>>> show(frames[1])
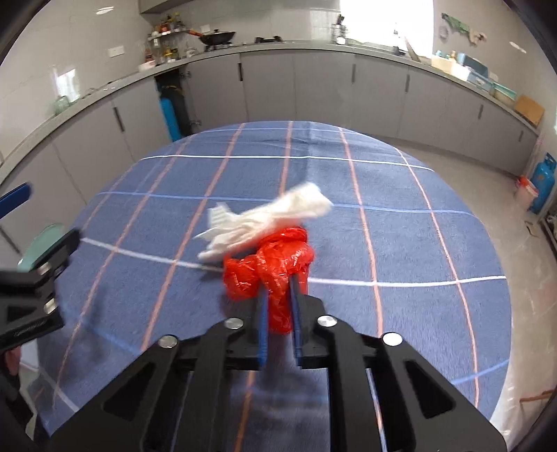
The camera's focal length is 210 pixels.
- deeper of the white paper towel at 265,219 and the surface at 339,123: The surface at 339,123.
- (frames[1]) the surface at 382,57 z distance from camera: 40.2 in.
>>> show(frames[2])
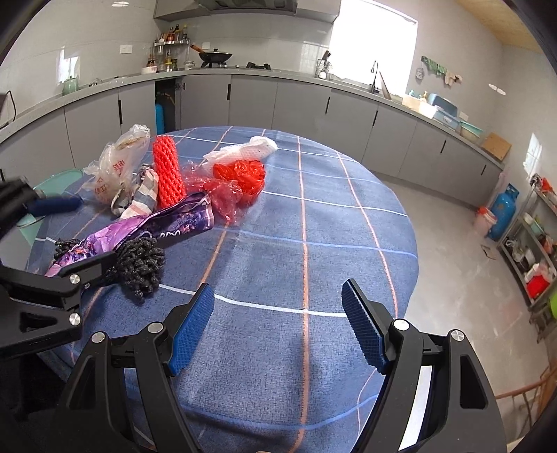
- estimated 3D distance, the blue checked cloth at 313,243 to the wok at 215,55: 81.3 in.
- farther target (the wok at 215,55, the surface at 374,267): The wok at 215,55.
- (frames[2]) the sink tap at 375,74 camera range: 61.8 in.
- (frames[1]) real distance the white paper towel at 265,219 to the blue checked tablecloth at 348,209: 4.5 in.
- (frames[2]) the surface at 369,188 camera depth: 14.3 in.
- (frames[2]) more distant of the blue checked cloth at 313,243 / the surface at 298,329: The blue checked cloth at 313,243.
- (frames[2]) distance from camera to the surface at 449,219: 66.8 in.
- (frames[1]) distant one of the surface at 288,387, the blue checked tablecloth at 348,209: The blue checked tablecloth at 348,209.
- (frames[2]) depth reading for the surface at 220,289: 6.9 in.
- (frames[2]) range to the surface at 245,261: 8.1 in.
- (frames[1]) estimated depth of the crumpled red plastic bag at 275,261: 4.9 in.
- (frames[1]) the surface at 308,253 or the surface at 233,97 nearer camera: The surface at 308,253.
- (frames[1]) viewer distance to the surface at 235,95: 56.7 in.
